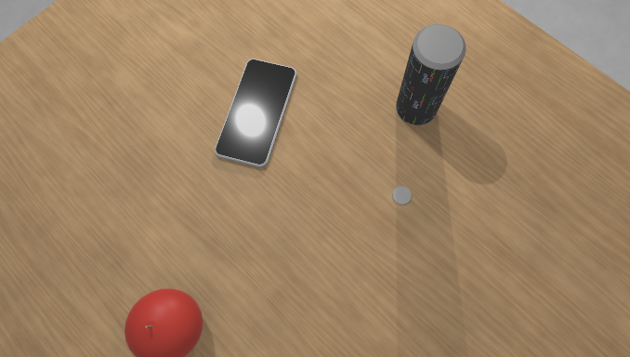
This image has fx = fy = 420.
<question>dist the can at pixel x=429, y=72 to the coin at pixel x=401, y=195?</question>
<answer>Somewhere around 0.153 metres.</answer>
<question>Depth to the phone at pixel x=255, y=113, please.</question>
<answer>0.549 metres or so.</answer>
<question>Less than 0.3 metres from the camera: is that where the coin at pixel x=401, y=195 is? Return a boolean.</question>
<answer>False</answer>
<question>Distance, the phone at pixel x=255, y=113 to the surface at x=426, y=82?</question>
<answer>Around 0.220 metres.</answer>
<question>What's the depth to the surface at x=282, y=14?</question>
<answer>Maybe 0.606 metres.</answer>
